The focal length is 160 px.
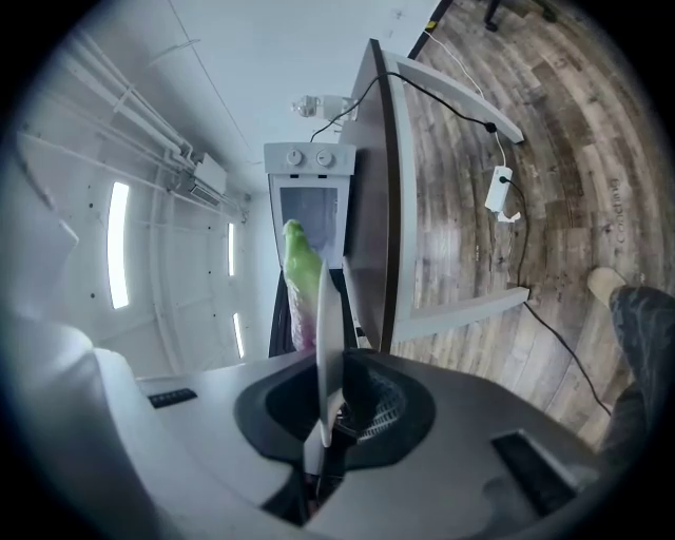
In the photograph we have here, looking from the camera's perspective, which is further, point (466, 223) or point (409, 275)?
point (466, 223)

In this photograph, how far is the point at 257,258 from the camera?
432.8 centimetres

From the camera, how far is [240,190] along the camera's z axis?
12.695 feet

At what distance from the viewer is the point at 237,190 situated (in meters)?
3.71

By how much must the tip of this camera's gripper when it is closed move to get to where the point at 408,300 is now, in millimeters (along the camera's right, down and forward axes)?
(149, 15, 198)

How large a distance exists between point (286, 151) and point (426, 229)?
116.9 cm

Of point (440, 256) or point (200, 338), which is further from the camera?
point (200, 338)

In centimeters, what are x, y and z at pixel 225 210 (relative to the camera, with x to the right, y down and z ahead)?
(-273.4, -135.0, 324.8)

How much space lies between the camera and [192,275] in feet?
8.39

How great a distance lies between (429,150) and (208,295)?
178.15 inches

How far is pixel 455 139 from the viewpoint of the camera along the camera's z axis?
0.73m

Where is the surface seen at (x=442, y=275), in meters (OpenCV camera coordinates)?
(0.727, 0.066, 1.005)

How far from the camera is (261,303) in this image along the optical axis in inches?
172.69

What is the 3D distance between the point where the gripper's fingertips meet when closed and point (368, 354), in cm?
3.0

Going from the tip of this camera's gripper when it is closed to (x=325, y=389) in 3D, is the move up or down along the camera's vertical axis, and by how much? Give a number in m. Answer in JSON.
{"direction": "down", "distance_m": 0.019}

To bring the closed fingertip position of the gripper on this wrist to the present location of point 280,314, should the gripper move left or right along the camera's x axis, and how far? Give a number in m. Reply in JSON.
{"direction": "left", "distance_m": 0.166}

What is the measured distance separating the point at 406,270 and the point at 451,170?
1041 millimetres

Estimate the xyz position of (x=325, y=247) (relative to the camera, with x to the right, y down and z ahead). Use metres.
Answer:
(-0.048, -0.069, 0.567)

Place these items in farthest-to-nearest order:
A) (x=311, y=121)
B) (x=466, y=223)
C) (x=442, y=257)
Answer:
(x=311, y=121)
(x=442, y=257)
(x=466, y=223)

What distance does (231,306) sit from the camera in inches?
154.39

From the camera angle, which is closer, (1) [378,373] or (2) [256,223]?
(1) [378,373]

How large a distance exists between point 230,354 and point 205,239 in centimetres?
311.9

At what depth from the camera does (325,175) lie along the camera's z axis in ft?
1.35

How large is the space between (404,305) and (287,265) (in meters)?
0.27

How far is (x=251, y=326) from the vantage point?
4362 millimetres

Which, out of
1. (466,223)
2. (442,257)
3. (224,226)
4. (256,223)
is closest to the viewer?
(466,223)

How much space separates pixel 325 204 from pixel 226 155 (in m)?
3.39
